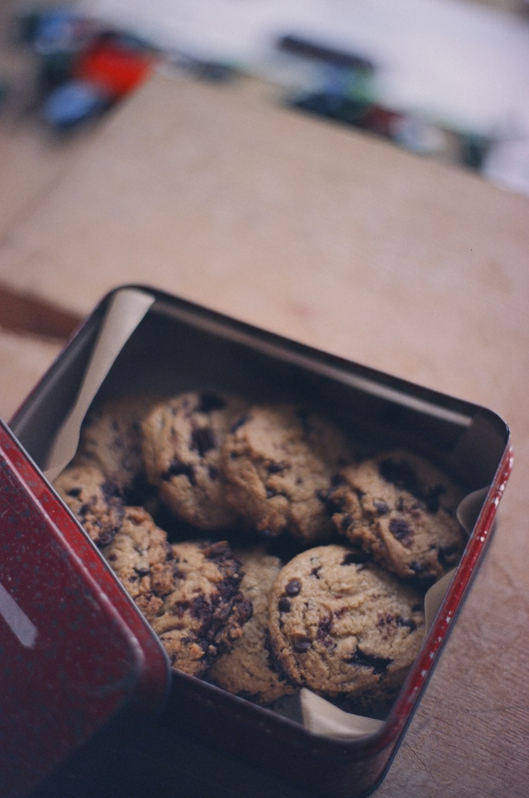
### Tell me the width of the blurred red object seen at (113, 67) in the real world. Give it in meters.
0.063m

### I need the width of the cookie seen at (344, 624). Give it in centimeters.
6.3cm

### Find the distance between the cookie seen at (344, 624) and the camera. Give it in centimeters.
35.6cm

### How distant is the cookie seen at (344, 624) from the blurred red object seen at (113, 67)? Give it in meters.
0.549m

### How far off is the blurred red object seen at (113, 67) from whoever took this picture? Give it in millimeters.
739mm

